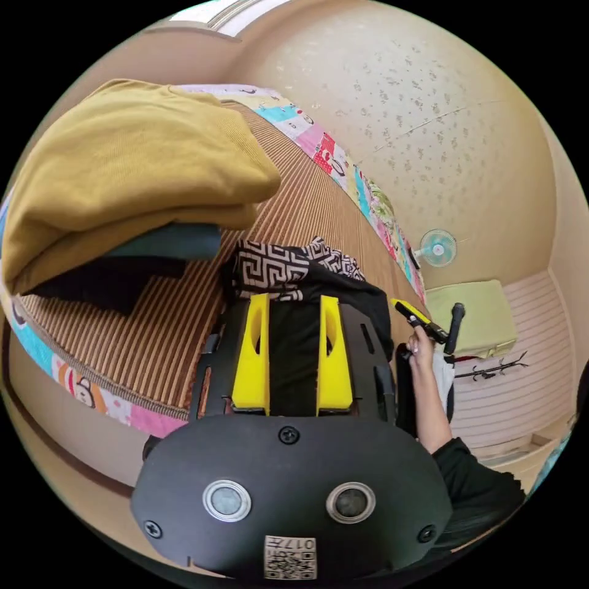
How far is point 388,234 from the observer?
107.5cm

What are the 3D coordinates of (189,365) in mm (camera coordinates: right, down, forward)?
(-126, 76, 173)

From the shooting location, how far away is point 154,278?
169mm

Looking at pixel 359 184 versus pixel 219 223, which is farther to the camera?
pixel 359 184

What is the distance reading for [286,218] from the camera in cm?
37.2

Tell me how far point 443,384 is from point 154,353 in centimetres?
81.9

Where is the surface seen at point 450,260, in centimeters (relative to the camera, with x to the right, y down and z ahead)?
(148.1, -38.9, 125.1)

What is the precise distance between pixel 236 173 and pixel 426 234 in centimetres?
187.2

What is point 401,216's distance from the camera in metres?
1.417

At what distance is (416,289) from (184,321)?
1555 millimetres

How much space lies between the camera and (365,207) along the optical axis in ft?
2.877

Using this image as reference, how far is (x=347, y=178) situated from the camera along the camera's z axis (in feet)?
2.713

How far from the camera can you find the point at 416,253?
5.051ft

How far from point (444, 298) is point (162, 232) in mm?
2843

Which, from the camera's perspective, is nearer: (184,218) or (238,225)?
(184,218)

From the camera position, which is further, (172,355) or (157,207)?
(172,355)

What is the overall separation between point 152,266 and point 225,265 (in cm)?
13.1

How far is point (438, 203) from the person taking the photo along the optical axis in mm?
1157

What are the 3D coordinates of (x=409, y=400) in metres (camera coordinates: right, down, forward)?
(0.426, 0.376, 0.512)

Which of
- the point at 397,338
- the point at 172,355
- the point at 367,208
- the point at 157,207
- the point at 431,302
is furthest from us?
the point at 431,302

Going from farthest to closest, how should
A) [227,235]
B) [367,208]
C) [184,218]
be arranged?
[367,208] > [227,235] > [184,218]

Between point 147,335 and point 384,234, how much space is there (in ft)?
4.033

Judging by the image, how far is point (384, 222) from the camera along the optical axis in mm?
1110
